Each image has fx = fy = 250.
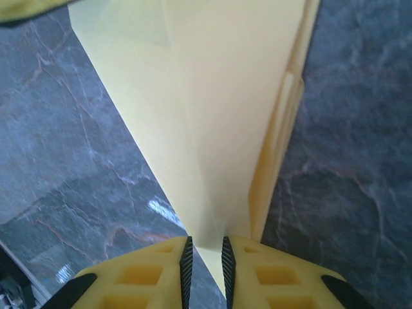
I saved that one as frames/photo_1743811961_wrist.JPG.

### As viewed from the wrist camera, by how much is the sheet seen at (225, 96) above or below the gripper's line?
up 5.5 cm

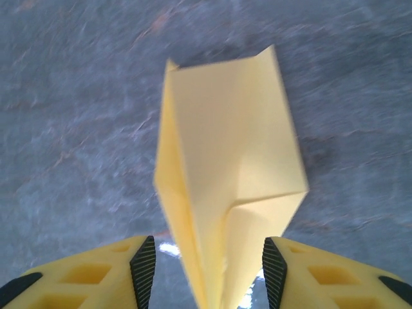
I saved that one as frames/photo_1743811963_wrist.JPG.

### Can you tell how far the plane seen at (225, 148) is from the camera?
approximately 16.8 cm

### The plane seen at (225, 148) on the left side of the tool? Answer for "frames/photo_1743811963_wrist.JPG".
nope

